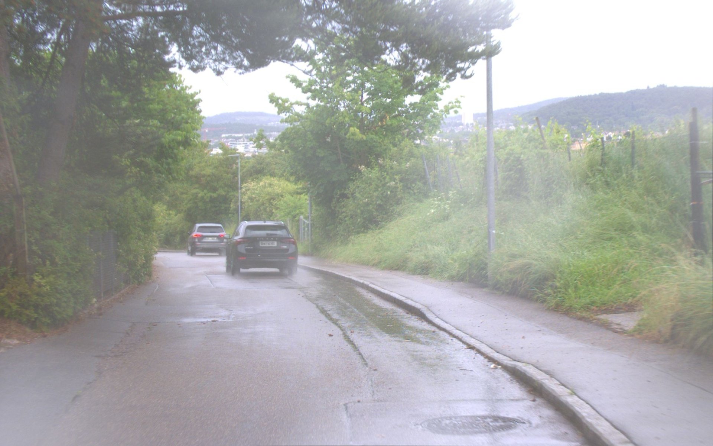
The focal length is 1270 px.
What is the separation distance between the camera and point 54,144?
64.7ft

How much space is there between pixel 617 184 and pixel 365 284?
7.38 m

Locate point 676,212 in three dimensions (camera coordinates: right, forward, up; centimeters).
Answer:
(468, 1845, 8)

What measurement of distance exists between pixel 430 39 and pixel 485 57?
910 millimetres

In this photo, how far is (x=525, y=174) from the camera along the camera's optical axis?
97.0 ft

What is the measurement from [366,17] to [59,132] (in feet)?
20.5

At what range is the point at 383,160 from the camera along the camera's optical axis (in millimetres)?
43955

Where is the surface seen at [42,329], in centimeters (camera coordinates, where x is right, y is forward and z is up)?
(-373, 1524, -132)

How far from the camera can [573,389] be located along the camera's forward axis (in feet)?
31.5

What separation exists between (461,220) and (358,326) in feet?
58.1

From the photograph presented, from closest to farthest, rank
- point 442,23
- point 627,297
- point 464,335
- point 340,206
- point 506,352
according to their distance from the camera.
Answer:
point 506,352
point 464,335
point 627,297
point 442,23
point 340,206

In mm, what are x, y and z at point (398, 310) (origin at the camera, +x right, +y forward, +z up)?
(718, 20691, -1482)

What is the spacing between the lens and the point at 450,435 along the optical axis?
8.43 meters

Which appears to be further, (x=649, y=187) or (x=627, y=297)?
(x=649, y=187)

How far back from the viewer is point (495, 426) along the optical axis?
8.83m

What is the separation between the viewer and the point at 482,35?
17865mm

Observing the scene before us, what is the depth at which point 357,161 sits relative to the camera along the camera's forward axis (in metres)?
46.1

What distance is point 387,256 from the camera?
34395 millimetres

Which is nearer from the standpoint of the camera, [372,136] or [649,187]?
[649,187]

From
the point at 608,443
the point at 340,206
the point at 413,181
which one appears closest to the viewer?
the point at 608,443

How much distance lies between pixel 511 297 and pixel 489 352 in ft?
22.8

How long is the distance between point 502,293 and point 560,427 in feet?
41.1

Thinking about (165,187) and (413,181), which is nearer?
(165,187)
